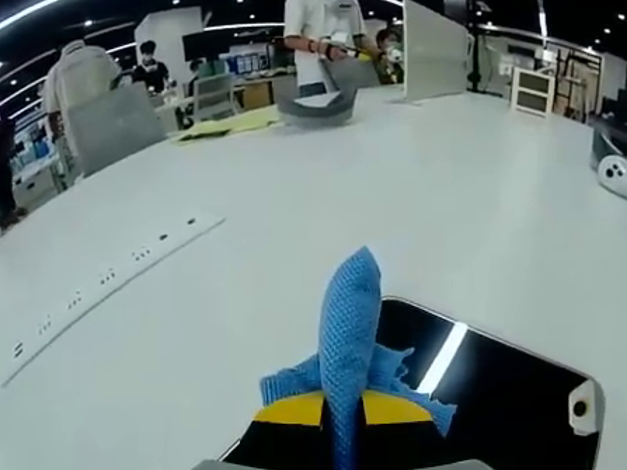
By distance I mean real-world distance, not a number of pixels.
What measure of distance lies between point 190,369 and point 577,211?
415mm

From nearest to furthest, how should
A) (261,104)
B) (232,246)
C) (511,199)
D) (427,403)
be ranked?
(427,403) → (232,246) → (511,199) → (261,104)

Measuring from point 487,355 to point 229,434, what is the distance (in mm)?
139

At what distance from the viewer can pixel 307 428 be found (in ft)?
0.24

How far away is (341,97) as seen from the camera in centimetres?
59.8

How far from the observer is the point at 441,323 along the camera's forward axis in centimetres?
15.2

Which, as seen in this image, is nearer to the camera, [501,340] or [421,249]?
[501,340]

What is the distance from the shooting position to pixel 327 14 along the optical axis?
3.779 ft

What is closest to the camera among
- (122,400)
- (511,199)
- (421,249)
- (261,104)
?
(122,400)

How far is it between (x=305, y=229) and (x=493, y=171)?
0.906 ft

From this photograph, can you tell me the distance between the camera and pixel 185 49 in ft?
9.58

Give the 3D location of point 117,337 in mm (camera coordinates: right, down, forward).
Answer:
(-143, 69, 170)

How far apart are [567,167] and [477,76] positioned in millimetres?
1571

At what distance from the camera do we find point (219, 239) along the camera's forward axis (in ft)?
0.85

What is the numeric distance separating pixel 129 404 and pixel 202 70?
402.8 centimetres

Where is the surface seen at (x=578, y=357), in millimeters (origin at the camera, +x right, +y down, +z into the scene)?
(161, 70, 114)

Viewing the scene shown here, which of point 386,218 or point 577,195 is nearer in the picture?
point 386,218

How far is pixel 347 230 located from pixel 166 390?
0.18m

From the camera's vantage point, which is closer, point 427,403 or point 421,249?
point 427,403

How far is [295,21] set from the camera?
1.15m

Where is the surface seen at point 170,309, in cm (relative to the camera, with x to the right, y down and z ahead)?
(-10.3, 5.1, 19.0)

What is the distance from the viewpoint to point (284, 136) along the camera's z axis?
55.3 cm

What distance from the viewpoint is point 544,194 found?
11.29 inches
